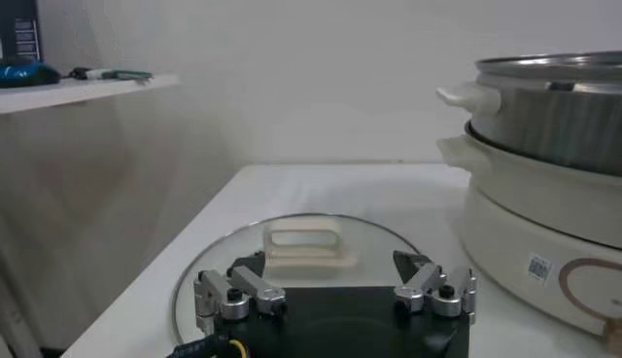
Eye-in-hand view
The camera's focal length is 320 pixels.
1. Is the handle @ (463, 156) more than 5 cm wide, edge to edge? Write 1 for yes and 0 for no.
0
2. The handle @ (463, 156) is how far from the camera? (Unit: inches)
12.5
